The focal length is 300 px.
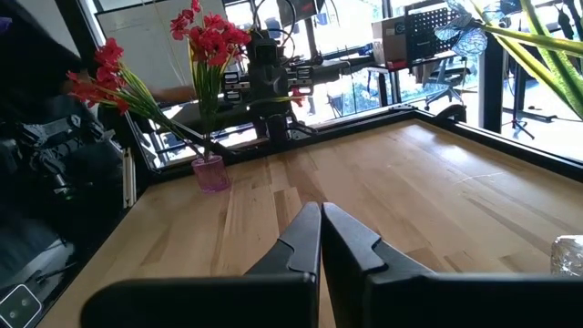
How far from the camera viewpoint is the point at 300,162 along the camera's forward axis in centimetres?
68.6

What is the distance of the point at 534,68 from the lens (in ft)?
0.533

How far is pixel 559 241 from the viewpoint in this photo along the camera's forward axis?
19.7 cm

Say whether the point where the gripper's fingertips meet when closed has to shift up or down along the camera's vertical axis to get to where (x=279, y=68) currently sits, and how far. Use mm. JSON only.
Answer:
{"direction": "up", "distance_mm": 199}

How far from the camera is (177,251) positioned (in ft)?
1.483

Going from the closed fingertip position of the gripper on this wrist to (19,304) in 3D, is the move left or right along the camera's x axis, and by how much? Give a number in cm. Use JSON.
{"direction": "left", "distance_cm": 34.3}

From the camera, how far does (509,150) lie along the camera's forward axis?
50.5cm

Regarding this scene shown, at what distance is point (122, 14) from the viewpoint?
2.866m

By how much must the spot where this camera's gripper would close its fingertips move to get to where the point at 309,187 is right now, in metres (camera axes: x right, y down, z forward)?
(0.012, 0.025, 0.446)

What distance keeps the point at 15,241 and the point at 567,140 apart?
13.991 feet

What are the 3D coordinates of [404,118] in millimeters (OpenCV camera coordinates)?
(288, -122, 798)

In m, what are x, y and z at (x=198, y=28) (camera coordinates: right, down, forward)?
(-0.162, -0.222, 0.482)

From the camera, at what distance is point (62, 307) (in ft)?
1.274

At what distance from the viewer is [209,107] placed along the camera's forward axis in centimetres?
57.0

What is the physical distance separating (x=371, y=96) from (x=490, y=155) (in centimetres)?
299.2

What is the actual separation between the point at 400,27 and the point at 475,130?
197.7 cm

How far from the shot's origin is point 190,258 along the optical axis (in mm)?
429

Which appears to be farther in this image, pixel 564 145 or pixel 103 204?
pixel 564 145

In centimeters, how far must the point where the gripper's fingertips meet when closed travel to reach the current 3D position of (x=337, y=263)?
3.0

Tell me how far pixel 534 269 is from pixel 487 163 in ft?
0.813

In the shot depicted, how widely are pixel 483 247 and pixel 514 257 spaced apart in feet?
0.096

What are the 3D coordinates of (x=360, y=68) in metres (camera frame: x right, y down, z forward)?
(0.574, -0.866, 2.690)

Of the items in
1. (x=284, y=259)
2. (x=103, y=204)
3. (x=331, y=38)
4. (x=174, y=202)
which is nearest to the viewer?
(x=284, y=259)

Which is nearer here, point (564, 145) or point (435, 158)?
point (435, 158)

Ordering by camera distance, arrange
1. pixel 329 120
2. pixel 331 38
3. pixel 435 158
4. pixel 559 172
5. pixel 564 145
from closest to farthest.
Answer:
pixel 559 172 < pixel 435 158 < pixel 329 120 < pixel 564 145 < pixel 331 38

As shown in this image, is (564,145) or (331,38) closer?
(564,145)

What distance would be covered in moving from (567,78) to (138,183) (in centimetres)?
80.0
